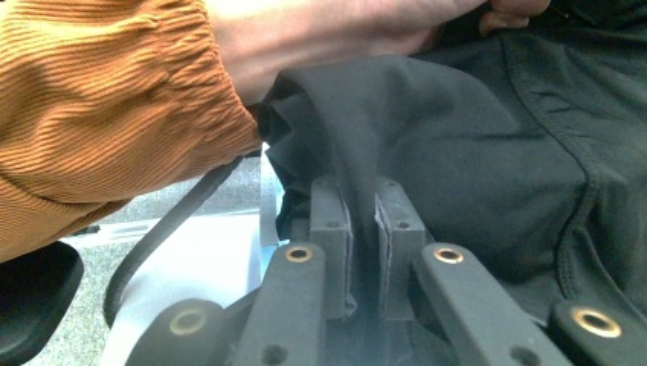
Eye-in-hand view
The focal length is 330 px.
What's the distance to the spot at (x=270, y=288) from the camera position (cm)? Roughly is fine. About 6cm.
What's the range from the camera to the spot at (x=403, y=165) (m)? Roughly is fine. About 0.12m.
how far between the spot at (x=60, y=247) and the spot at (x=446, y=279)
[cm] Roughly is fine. About 27cm.
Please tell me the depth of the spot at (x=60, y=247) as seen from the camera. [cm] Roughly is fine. About 23cm.
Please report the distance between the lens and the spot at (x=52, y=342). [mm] About 882mm.
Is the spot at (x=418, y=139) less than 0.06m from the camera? No.
